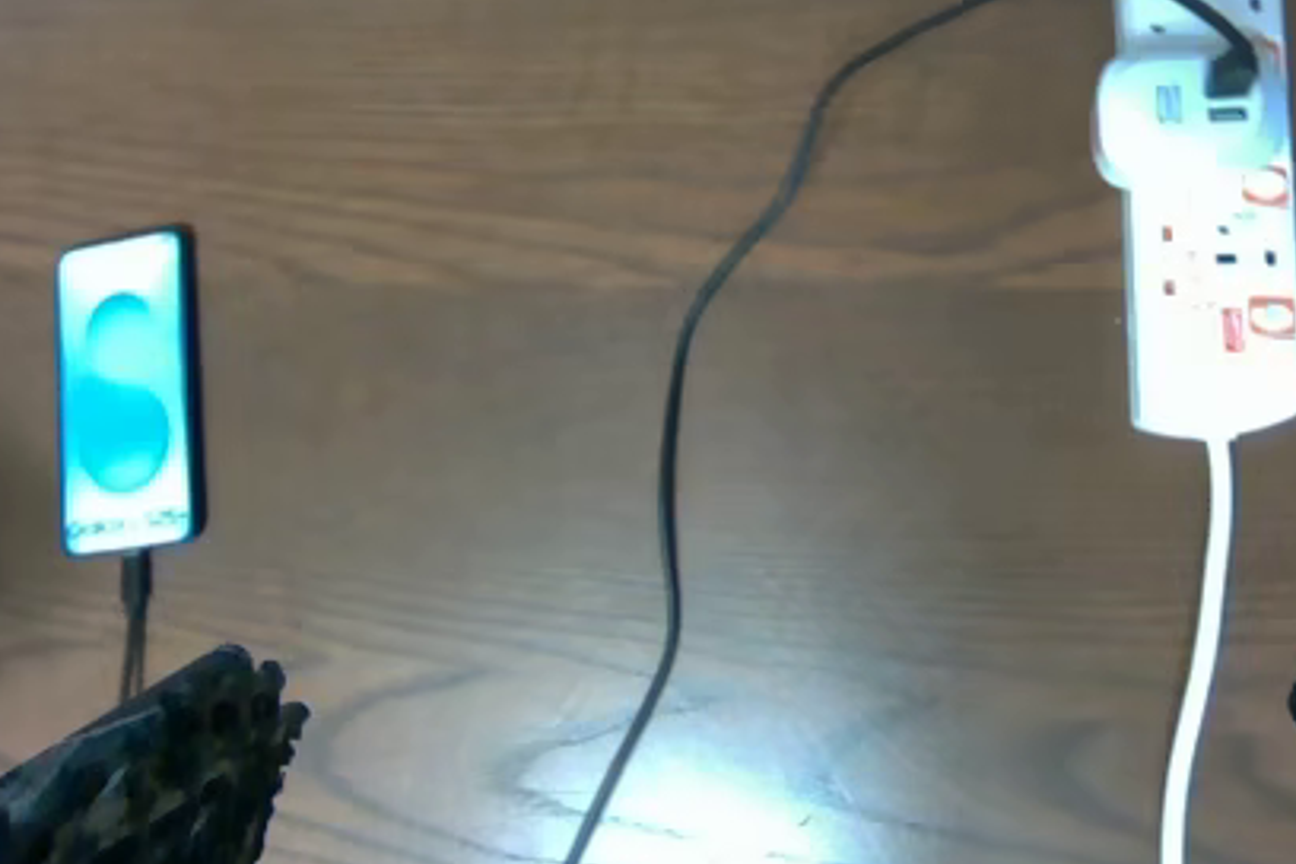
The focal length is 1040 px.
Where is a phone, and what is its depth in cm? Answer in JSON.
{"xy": [135, 506], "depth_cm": 50.4}
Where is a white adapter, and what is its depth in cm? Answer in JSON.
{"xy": [1192, 150], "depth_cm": 39.2}
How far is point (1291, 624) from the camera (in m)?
0.41
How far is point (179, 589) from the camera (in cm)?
50.3
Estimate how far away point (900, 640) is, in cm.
43.9
